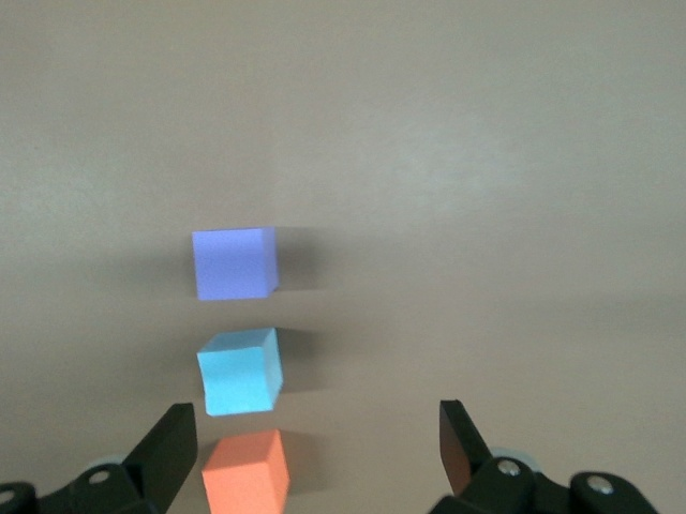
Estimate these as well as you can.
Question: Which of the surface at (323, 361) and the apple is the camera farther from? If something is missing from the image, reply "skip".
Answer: skip

Question: Locate an orange block with one point. If something is missing from the image, reply "skip".
Answer: (248, 475)

Question: the depth at the blue block at (241, 369)? Round it. If something is missing from the image, reply "skip".
Answer: 0.36 metres

Question: I want to know how far the surface at (416, 178) is from the camera. Round it.
Answer: 0.40 metres

Question: From where this photo was taken, how far away is the surface at (376, 378)? Round it.
Answer: 0.43 metres

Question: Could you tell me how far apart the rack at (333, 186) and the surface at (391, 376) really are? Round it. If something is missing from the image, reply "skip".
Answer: skip

